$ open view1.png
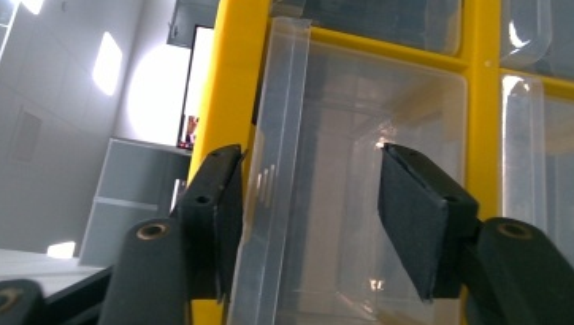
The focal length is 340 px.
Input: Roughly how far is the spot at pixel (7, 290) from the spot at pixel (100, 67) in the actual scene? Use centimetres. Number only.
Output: 358
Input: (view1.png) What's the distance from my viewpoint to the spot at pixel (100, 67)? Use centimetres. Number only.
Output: 308
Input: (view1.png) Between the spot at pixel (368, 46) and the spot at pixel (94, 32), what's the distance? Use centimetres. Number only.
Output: 348
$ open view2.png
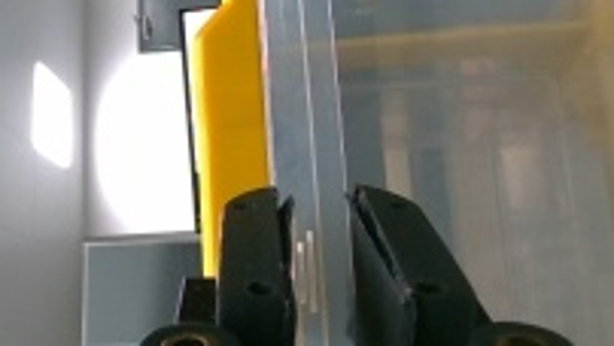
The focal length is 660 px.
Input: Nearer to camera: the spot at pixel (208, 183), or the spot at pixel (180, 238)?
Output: spot at pixel (208, 183)
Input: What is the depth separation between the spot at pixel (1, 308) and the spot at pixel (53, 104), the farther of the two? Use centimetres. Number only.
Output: 65
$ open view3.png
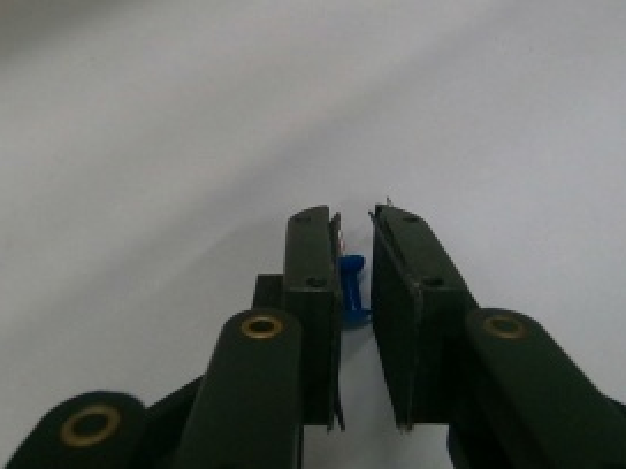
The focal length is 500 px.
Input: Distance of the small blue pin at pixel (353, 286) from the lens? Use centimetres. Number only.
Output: 10
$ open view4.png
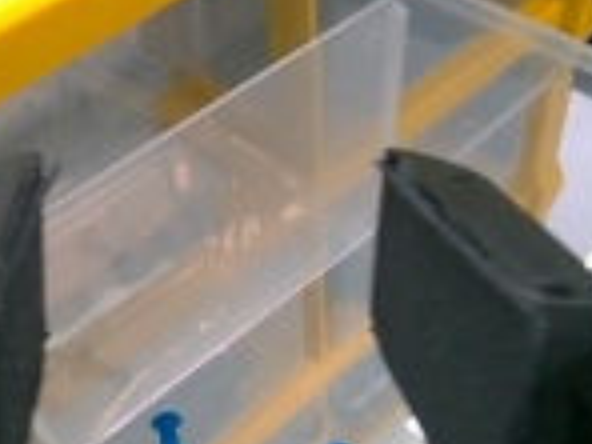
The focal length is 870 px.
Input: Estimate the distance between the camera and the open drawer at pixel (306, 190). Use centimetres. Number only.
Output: 20
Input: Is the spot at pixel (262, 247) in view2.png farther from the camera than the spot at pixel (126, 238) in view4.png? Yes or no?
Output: No.
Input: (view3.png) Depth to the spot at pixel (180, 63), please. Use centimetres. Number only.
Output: 14
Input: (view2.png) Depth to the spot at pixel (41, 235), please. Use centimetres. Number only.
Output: 335
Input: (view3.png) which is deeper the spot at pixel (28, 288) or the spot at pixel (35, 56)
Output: spot at pixel (35, 56)
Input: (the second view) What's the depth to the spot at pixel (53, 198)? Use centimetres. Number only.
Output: 350
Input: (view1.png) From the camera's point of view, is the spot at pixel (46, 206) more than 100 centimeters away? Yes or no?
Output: Yes.
